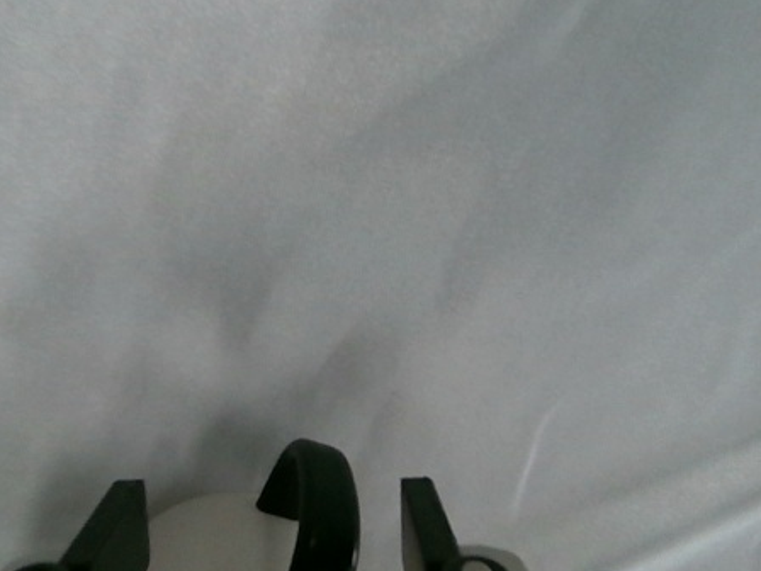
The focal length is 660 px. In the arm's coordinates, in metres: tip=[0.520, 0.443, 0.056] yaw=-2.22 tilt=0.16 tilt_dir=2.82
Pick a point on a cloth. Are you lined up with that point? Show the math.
Cloth: at (439, 167)
Going straight down, the gripper lands at: (273, 503)
Error right in the image: about 0.053 m
Error up in the image: about 0.076 m
Image right, in the arm's axes = (cos(yaw), sin(yaw)) = (cos(-2.22), sin(-2.22)) = (-0.605, -0.797)
Image up, in the arm's axes = (-sin(yaw), cos(yaw)) = (0.797, -0.605)
Move = error right * image right + error up * image up = 0.053 * (-0.605, -0.797) + 0.076 * (0.797, -0.605) = (0.029, -0.088) m
Goal = tip + move = (0.520, 0.443) + (0.029, -0.088) = (0.549, 0.355) m
Distance to move = sqrt(0.029^2 + (-0.088)^2) = 0.093 m
Lined up (within 0.02 m)? 0.093 >= 0.02, so no
